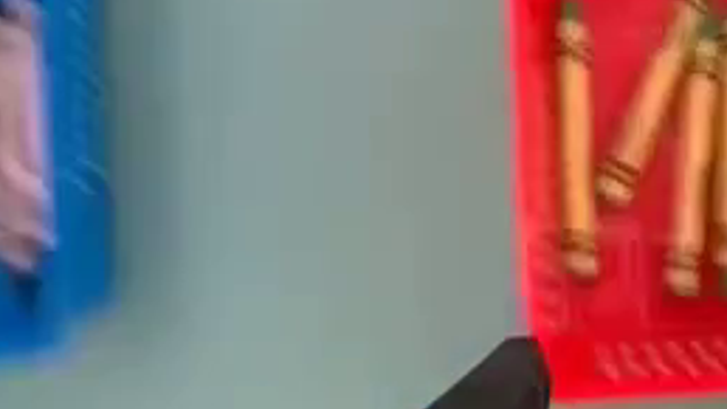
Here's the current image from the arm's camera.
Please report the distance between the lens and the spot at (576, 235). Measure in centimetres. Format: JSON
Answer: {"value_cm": 27.9}
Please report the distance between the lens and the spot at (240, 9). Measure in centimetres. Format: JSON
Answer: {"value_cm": 32.3}
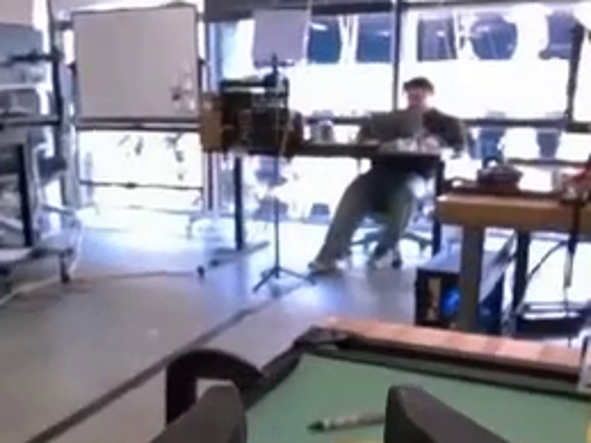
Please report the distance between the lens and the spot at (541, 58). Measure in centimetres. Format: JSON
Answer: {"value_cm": 395.9}
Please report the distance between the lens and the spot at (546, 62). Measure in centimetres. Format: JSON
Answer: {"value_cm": 395.0}
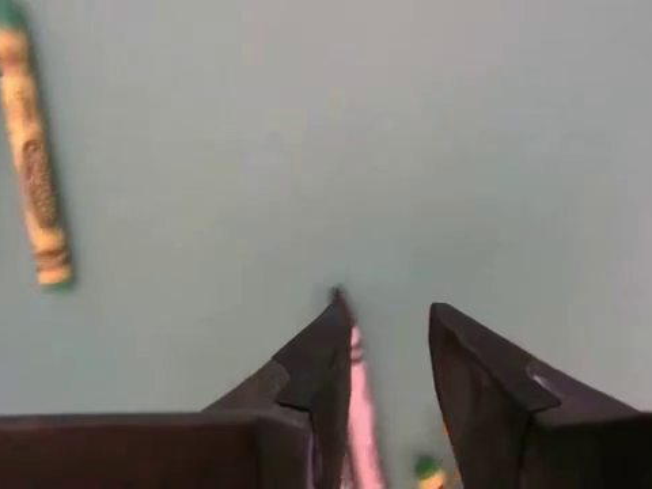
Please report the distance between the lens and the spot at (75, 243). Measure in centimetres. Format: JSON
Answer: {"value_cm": 14.9}
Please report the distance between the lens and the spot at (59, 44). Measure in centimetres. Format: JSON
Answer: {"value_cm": 13.9}
